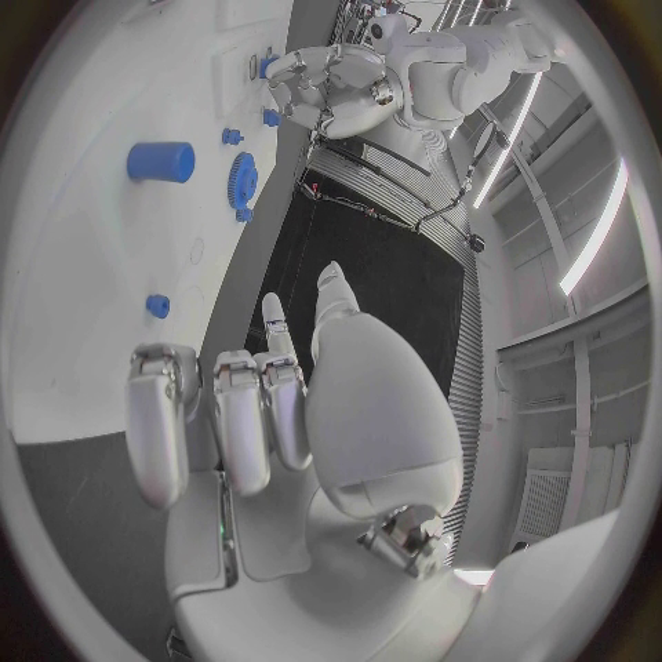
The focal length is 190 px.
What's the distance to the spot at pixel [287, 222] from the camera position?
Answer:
about 0.899m
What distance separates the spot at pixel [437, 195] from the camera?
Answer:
about 1.704m
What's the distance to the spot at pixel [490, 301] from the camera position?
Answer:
about 1.521m
